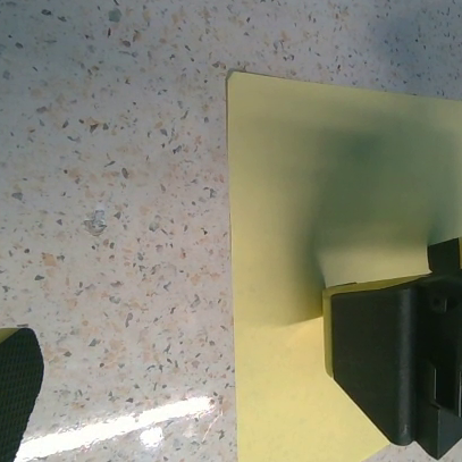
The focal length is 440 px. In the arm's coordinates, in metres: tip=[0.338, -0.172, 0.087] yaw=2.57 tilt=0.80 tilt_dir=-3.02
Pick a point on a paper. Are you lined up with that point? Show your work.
Paper: pixel (349, 178)
Spot straight below the gripper: (115, 288)
Error right in the picture ≈ 0.120 m
Error up in the picture ≈ 0.040 m
Picture right, in the arm's axes = (cos(yaw), sin(yaw)) = (cos(2.57), sin(2.57)) = (-0.841, 0.541)
Picture up, in the arm's axes = (-sin(yaw), cos(yaw)) = (-0.541, -0.841)
Move = error right × picture right + error up × picture up = 0.120 × (-0.841, 0.541) + 0.040 × (-0.541, -0.841) = (-0.123, 0.031) m
Goal = tip + move = (0.338, -0.172) + (-0.123, 0.031) = (0.215, -0.141) m
Distance to move = √((-0.123)² + 0.031²) = 0.127 m
Lined up (within 0.02 m)? 0.127 ≥ 0.02, so no
